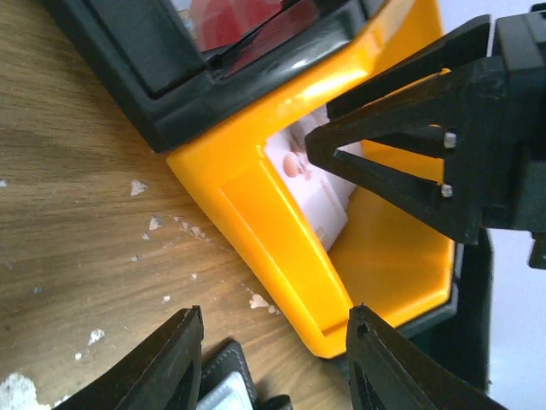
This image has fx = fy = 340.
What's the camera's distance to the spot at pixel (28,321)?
Maybe 9.6 centimetres.
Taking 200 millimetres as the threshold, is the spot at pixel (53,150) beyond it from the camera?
No
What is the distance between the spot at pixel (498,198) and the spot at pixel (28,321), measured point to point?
My estimate is 15.4 centimetres.
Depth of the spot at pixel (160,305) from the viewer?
I'd estimate 12.8 centimetres.
